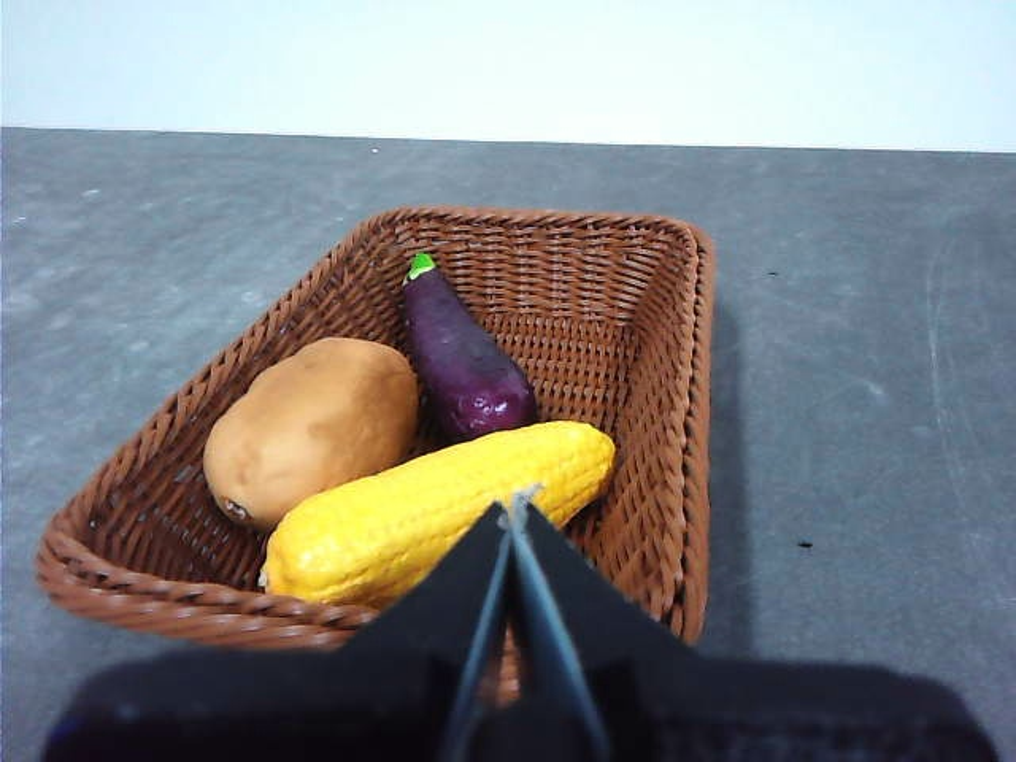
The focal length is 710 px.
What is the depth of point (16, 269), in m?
0.508
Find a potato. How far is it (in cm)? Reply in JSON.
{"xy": [326, 419], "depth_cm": 24.6}
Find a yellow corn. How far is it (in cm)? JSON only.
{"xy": [361, 540], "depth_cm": 21.6}
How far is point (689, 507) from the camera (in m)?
0.209
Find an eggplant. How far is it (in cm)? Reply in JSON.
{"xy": [478, 389], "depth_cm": 28.2}
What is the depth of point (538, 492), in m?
0.246
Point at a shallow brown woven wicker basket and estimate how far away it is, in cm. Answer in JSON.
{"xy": [597, 300], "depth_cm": 40.2}
